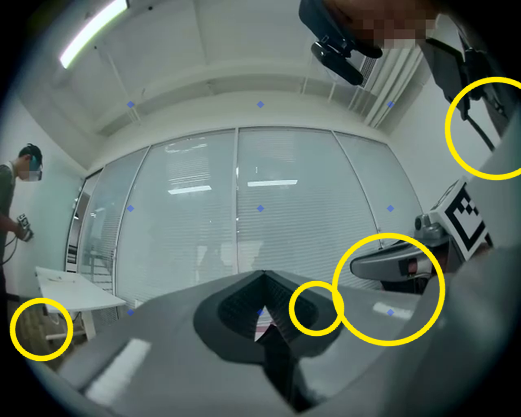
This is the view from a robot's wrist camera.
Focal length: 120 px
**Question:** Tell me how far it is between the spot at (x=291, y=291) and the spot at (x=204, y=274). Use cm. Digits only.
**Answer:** 76.7

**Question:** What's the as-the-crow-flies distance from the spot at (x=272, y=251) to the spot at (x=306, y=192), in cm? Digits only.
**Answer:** 49.2

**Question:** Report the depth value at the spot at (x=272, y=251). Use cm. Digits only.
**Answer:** 72.0

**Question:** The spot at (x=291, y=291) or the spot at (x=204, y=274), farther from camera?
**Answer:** spot at (x=204, y=274)

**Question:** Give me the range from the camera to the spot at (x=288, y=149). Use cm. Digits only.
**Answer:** 102.7

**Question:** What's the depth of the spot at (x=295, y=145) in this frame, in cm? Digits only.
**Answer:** 105.0

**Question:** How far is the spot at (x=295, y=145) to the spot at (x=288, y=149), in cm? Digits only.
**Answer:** 10.7

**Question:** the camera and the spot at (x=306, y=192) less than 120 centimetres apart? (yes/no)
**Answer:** Yes.

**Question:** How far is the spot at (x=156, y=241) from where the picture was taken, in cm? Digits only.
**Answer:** 71.0

